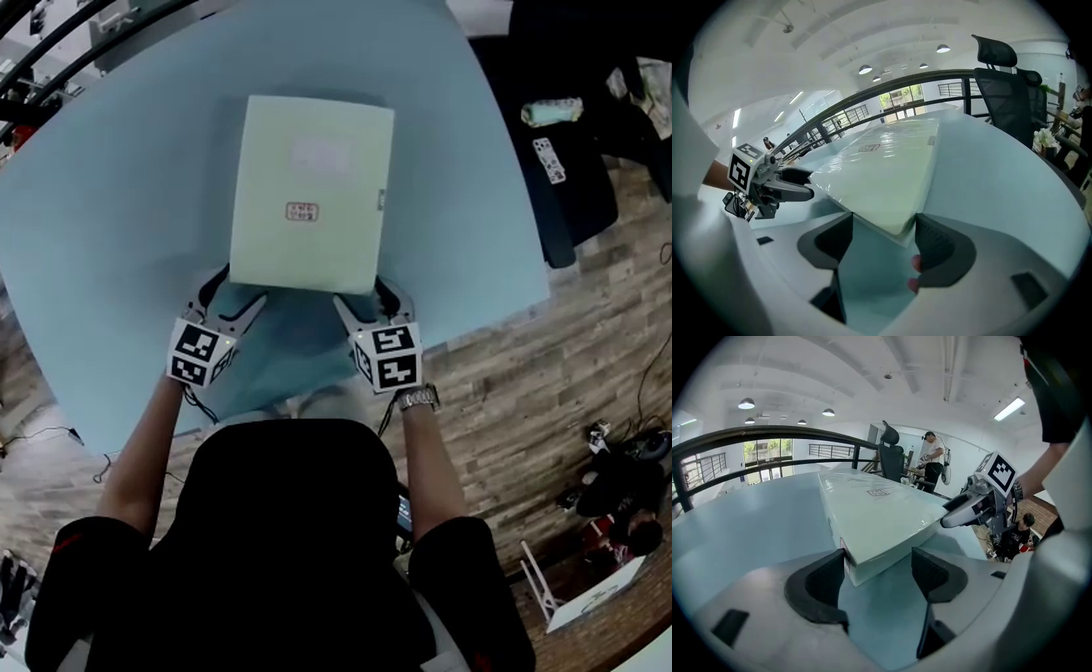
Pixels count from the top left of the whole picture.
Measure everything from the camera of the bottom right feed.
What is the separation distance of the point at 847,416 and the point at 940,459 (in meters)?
5.06

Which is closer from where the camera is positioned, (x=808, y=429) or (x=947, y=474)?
(x=808, y=429)

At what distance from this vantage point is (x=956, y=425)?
2.36 metres

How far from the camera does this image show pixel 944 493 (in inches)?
130.70

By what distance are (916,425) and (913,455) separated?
6.822 ft

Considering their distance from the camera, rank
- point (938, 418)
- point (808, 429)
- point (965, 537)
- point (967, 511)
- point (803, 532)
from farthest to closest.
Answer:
point (938, 418), point (808, 429), point (965, 537), point (803, 532), point (967, 511)

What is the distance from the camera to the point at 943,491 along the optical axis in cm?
331.9

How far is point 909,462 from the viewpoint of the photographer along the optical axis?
348.3 centimetres

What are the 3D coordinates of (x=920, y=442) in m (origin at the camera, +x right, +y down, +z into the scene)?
(2.167, -3.127, 4.562)

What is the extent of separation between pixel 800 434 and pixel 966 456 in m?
4.22

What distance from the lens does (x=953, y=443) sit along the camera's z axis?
2.66m

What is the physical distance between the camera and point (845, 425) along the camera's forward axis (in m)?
4.21

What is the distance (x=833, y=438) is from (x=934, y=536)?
944 millimetres

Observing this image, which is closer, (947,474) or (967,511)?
(967,511)

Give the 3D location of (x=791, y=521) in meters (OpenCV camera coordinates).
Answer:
(-0.198, 0.046, 0.176)

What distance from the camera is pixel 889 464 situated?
0.80 m

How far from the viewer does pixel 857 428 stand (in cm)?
405.9
